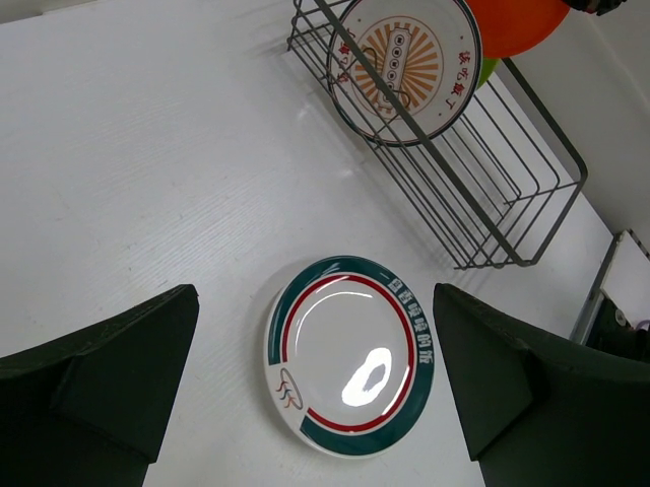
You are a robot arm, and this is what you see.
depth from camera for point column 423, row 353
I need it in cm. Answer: 44.3 centimeters
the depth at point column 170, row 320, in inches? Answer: 4.8 inches
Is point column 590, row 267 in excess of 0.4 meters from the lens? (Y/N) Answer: Y
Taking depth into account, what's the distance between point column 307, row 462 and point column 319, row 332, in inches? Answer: 4.7 inches
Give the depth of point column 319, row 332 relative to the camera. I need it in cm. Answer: 40.4 centimeters
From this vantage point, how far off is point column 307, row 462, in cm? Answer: 36.7 centimeters
